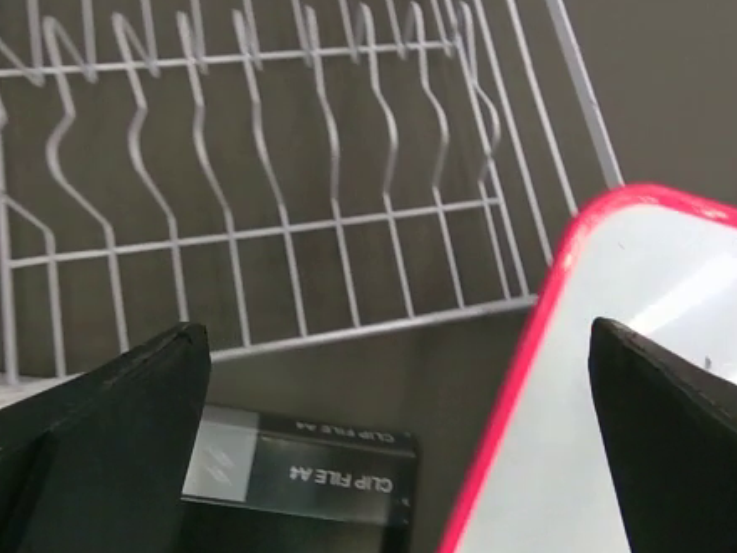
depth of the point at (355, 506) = 0.339 m.
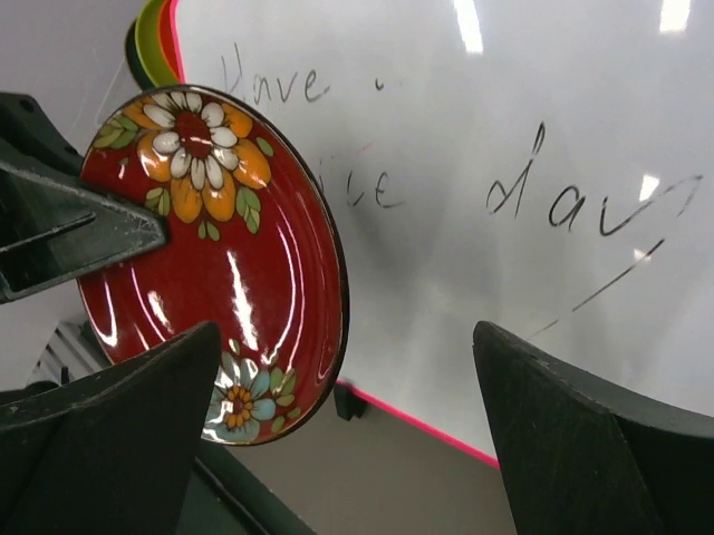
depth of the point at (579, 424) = 0.080 m.
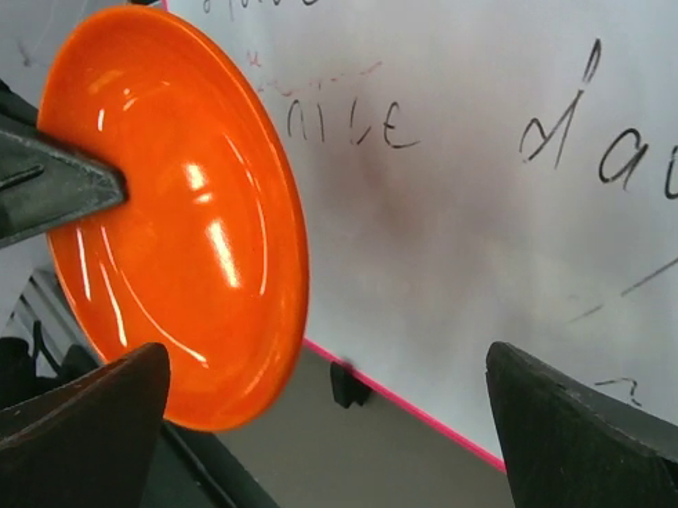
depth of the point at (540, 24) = 0.185 m.
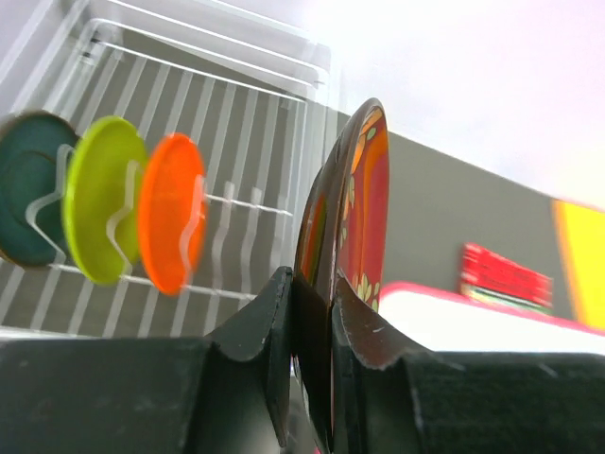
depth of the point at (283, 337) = 0.087 m.
